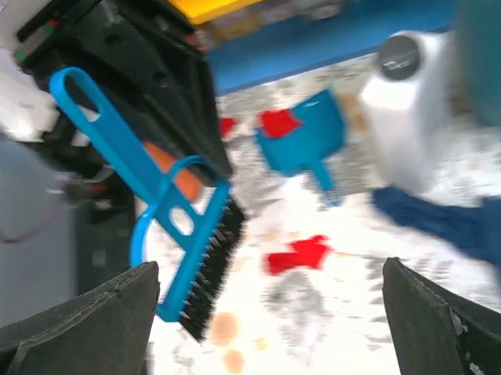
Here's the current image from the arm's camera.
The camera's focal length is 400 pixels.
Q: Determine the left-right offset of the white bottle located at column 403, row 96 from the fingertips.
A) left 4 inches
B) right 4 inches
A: B) right 4 inches
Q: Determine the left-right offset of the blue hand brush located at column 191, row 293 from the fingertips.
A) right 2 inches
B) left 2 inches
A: B) left 2 inches
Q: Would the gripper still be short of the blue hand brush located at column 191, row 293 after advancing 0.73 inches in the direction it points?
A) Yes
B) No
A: A) Yes
